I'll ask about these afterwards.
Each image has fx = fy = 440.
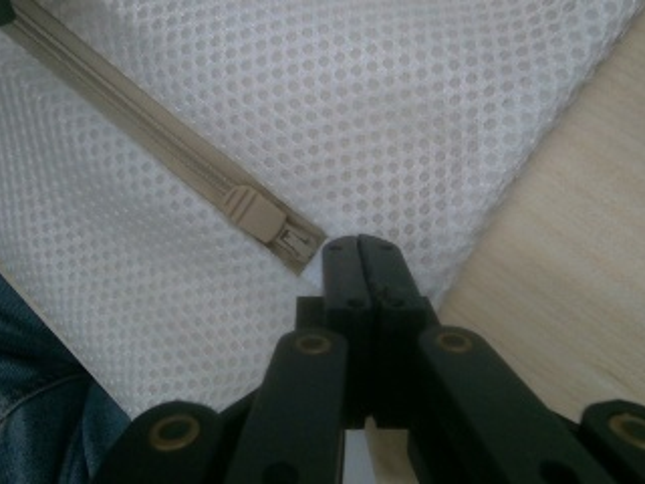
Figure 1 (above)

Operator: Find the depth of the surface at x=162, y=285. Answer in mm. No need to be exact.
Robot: About 126mm
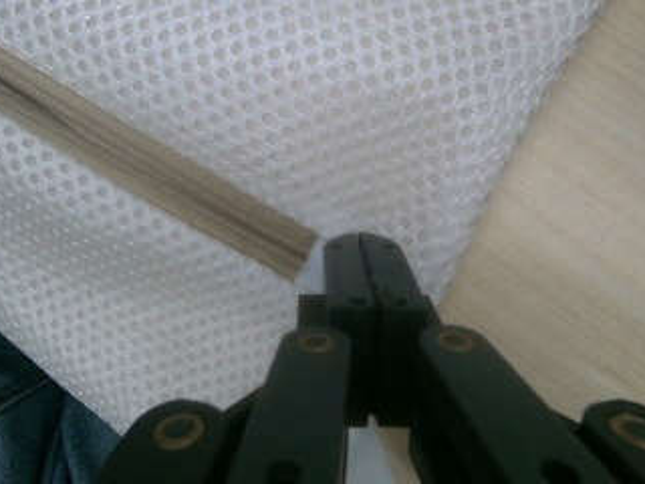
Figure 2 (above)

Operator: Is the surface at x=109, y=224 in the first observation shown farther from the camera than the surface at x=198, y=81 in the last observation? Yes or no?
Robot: Yes
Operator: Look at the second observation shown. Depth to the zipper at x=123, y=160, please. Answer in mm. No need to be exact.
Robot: About 100mm
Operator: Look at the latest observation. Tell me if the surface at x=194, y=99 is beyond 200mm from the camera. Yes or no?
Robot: No
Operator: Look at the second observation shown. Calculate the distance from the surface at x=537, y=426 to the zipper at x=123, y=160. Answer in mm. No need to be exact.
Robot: About 95mm
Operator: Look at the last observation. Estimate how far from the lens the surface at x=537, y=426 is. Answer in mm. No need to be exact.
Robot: About 48mm
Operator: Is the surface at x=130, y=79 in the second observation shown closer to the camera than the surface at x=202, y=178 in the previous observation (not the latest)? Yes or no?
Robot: Yes
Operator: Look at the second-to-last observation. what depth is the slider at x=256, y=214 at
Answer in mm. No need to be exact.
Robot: About 120mm
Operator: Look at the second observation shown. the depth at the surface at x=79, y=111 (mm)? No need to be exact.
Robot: About 100mm
